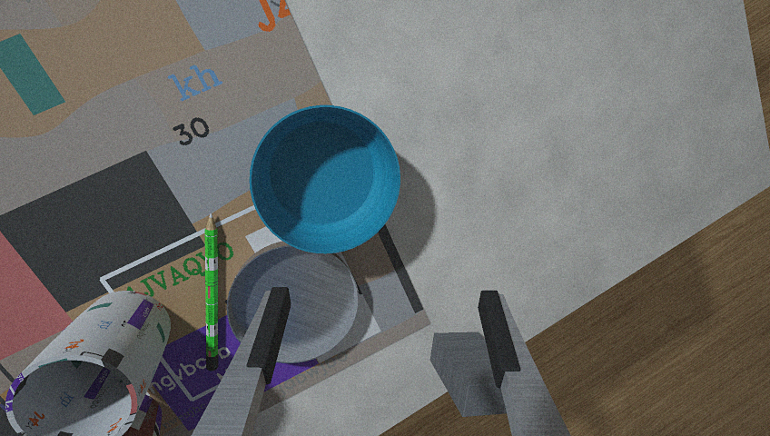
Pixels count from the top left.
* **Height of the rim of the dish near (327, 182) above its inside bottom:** 0.038 m
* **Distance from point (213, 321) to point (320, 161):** 0.160 m
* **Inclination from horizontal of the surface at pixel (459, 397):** 90°
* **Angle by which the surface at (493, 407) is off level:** 0°
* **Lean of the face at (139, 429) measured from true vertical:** 9°
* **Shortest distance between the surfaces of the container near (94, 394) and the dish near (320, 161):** 0.114 m
